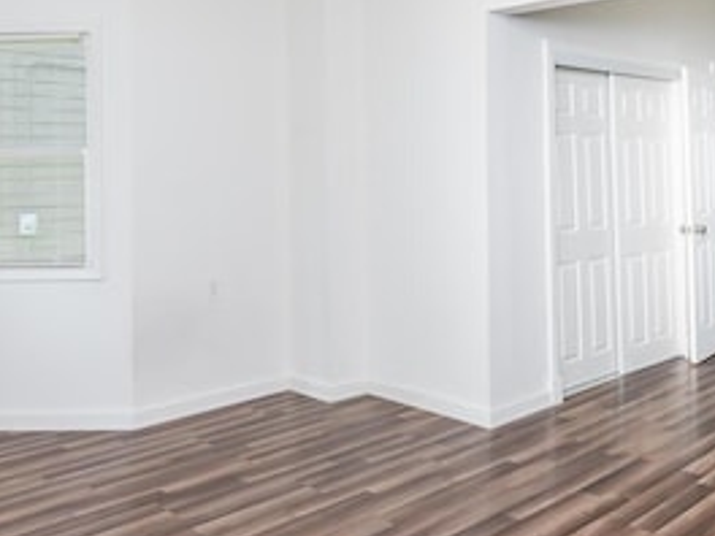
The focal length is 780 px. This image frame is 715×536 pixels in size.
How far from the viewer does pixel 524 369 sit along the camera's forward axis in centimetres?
454

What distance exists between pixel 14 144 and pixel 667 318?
14.5 ft

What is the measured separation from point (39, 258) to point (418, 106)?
2.30 m

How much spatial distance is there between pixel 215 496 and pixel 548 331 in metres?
2.18

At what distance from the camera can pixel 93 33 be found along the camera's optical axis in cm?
413

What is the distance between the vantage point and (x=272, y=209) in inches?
193

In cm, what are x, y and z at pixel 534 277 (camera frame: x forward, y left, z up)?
(457, -102, -3)

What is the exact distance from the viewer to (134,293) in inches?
170

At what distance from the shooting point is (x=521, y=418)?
4.46m

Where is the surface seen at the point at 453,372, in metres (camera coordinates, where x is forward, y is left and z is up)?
(4.49, -0.53, -0.56)

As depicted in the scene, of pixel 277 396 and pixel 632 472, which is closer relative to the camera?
pixel 632 472

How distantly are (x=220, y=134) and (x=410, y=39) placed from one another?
126 centimetres

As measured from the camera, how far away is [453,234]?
4396 mm

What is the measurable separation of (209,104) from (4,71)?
1.14 metres

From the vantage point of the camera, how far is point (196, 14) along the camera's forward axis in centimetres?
442

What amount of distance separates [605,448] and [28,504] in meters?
2.68

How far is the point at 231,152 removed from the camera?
4673 mm

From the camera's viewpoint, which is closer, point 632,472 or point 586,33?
point 632,472

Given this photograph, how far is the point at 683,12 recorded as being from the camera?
5.45 meters

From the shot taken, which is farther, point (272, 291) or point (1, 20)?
point (272, 291)

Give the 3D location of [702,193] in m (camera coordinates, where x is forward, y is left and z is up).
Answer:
(5.75, -2.51, 0.57)
